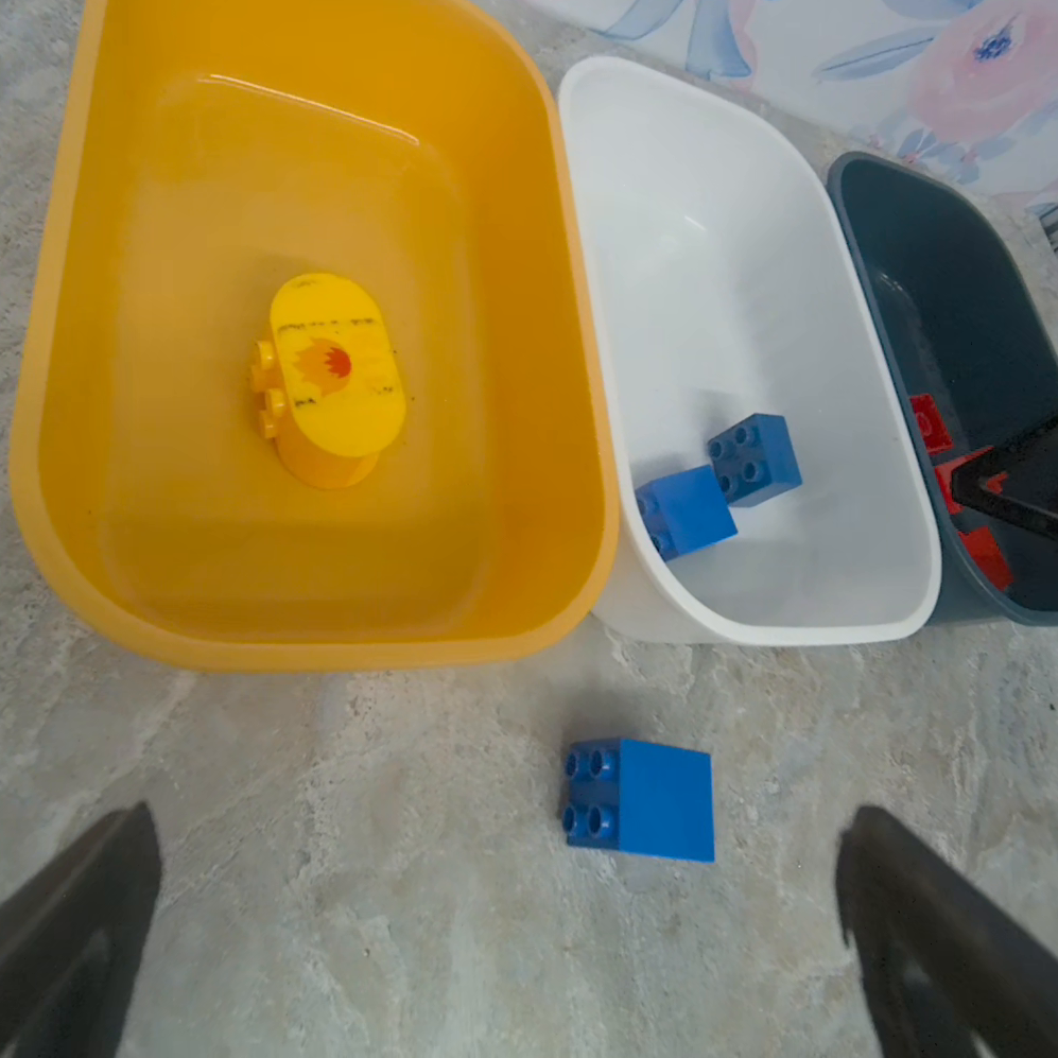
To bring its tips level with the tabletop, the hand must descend 14.4 centimeters.
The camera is 24.0 centimeters above the tabletop.
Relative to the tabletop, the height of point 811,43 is 3.0 centimeters.
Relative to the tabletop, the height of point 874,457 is 5.2 centimeters.
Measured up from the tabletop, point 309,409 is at 3.5 centimeters.
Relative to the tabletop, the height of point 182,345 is 0.0 centimeters.
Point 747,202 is 3.5 centimeters above the tabletop.
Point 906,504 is 6.0 centimeters above the tabletop.
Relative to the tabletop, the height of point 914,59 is 5.0 centimeters.
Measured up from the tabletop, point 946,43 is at 6.8 centimeters.
